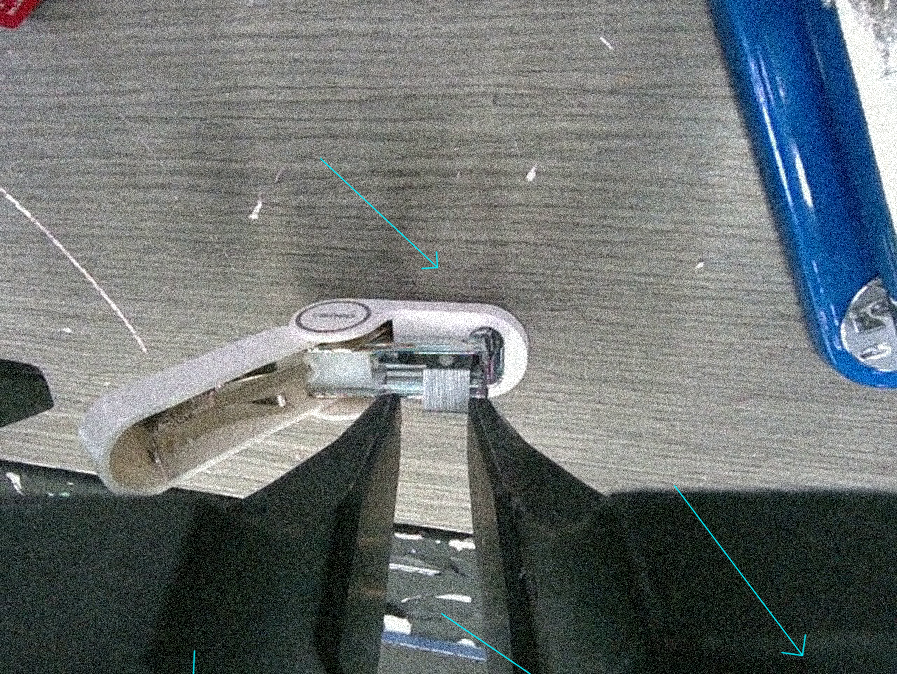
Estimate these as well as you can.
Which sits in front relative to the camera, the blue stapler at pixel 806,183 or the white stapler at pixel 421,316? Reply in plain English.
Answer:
The blue stapler sits closer.
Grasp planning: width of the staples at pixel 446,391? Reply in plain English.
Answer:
I'd put it at 0.5 inches.
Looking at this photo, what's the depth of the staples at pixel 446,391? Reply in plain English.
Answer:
That's 6.1 inches.
